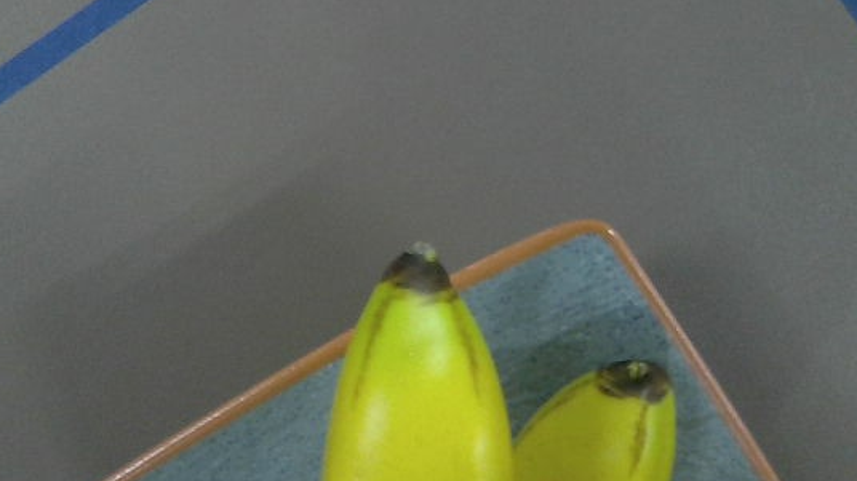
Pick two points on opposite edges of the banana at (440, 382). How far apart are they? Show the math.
Actual span ≈ 2.9 cm
Opposite edges: (338, 382), (498, 382)
Span in pixels = 498 − 338 = 160 px
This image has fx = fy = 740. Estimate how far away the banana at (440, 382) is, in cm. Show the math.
Distance from the camera = focal length × actual span ÷ span in pixels = 740 × 2.9 ÷ 160 = 13.4 cm
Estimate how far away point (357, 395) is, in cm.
13.0
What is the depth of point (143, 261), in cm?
24.6
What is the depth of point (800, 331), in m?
0.248
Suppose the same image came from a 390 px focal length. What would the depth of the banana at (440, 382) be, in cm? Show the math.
Distance from the camera = focal length × actual span ÷ span in pixels = 390 × 2.9 ÷ 160 = 7.1 cm
